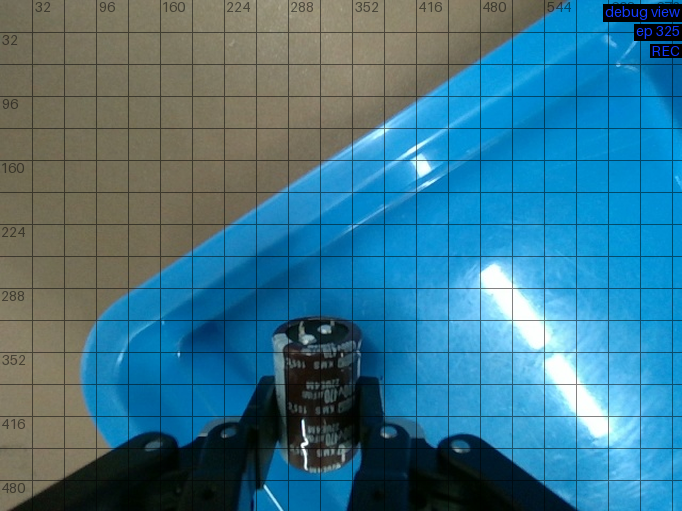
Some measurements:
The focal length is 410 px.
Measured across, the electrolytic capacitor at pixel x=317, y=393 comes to 2.6cm.
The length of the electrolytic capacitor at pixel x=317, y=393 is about 5.2cm.
